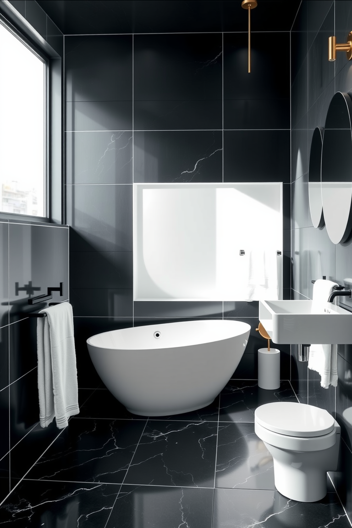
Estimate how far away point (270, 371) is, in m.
3.891
